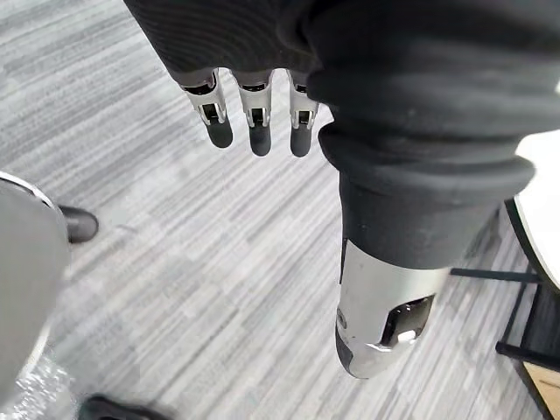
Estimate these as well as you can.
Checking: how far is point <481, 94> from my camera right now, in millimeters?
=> 47
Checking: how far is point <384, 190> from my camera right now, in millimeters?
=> 63
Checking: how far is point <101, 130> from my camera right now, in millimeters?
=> 516
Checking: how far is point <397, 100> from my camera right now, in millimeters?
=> 50
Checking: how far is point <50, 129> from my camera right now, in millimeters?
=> 481
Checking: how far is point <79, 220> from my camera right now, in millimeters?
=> 465
